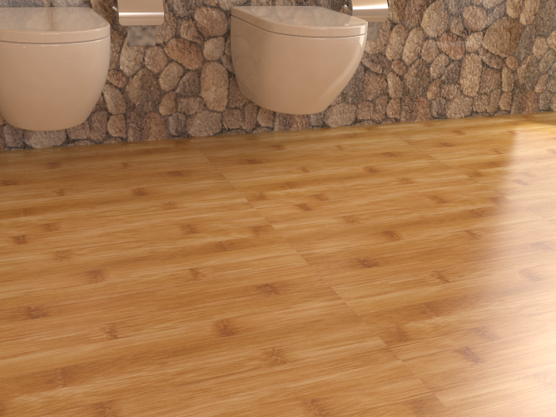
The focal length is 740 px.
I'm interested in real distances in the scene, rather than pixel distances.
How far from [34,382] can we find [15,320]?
9.4 inches

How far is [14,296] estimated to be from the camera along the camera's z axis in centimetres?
169

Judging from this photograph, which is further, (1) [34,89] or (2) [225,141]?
(2) [225,141]

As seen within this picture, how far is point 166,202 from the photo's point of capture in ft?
7.39

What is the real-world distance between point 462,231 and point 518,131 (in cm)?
122

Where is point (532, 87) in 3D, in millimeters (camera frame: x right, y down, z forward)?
(1177, -559, 3410)

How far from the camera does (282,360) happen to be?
1517 mm

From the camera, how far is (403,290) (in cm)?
182

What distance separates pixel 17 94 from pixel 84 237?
1.61 ft

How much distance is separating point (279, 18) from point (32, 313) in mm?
1320

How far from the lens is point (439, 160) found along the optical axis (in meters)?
2.77

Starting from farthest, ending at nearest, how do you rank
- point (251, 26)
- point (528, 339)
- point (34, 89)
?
1. point (251, 26)
2. point (34, 89)
3. point (528, 339)

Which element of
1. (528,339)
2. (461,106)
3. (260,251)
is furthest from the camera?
(461,106)

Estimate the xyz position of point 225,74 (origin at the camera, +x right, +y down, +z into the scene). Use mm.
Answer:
(-202, -513, 2798)

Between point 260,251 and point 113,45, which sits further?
point 113,45

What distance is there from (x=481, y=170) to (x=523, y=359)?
123 centimetres

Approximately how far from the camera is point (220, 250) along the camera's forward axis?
197 centimetres

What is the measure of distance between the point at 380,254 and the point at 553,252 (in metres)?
0.49

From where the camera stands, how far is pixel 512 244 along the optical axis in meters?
2.10

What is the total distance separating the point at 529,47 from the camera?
332 cm

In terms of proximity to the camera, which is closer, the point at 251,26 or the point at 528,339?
the point at 528,339

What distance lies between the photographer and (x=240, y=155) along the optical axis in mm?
2706

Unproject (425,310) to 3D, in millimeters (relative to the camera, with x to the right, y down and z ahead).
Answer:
(343, 237, 1734)
